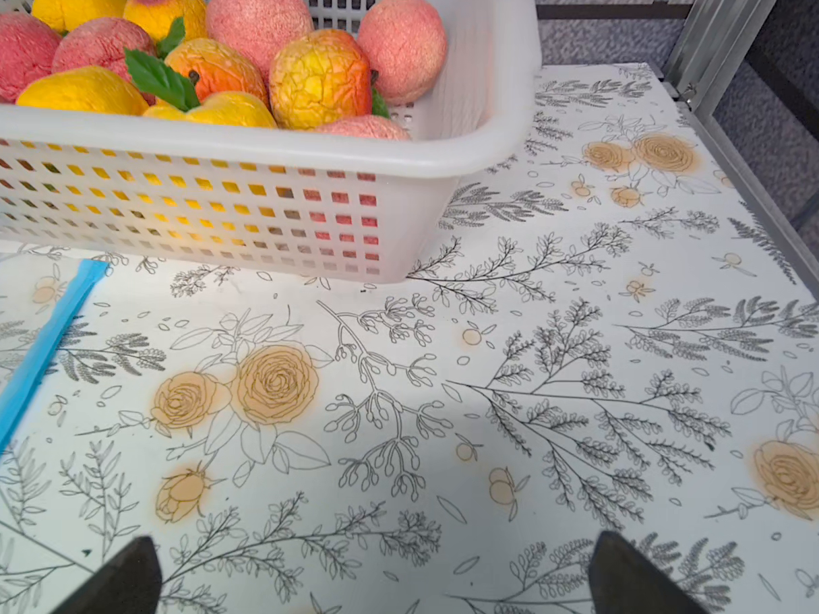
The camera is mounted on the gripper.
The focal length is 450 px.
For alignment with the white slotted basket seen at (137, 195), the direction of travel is left.
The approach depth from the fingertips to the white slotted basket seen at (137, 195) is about 0.130 meters.
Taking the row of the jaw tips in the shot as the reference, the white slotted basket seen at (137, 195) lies above it.
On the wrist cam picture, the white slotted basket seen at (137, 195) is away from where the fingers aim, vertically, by 0.039 meters up.
